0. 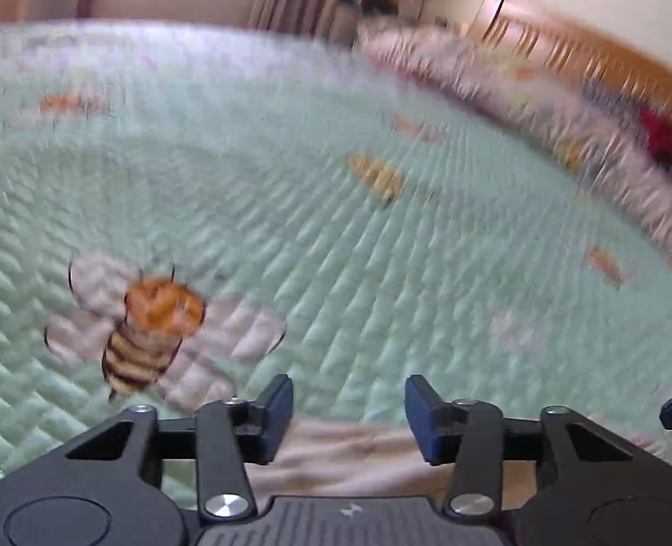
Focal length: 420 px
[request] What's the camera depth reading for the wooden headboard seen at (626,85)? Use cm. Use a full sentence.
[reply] The estimated depth of the wooden headboard seen at (626,85) from the camera is 116 centimetres.
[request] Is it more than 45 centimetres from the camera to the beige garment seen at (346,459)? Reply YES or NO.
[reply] NO
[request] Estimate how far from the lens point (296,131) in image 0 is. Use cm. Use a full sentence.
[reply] The photo places point (296,131) in image 0 at a depth of 52 centimetres.
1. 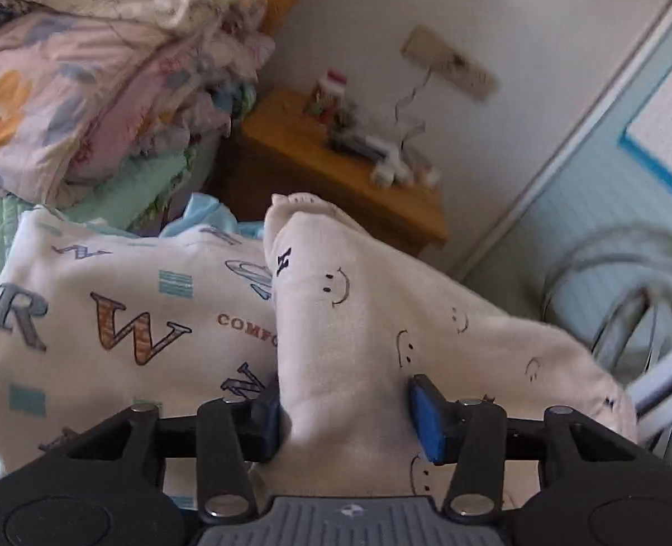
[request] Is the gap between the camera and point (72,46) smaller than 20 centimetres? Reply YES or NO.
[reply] NO
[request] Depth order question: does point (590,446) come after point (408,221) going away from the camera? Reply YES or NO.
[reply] NO
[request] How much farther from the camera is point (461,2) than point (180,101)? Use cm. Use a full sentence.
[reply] The depth gap between point (180,101) and the farther point (461,2) is 32 centimetres.
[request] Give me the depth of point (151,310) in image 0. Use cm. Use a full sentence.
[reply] Point (151,310) in image 0 lies at roughly 22 centimetres from the camera.
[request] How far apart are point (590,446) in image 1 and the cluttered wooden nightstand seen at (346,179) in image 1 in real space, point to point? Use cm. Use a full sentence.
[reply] The cluttered wooden nightstand seen at (346,179) in image 1 lies at a distance from point (590,446) in image 1 of about 65 centimetres.
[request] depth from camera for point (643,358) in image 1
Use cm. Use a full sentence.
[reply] Point (643,358) in image 1 appears at a camera distance of 59 centimetres.
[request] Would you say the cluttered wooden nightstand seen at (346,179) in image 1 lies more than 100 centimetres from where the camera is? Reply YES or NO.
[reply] NO
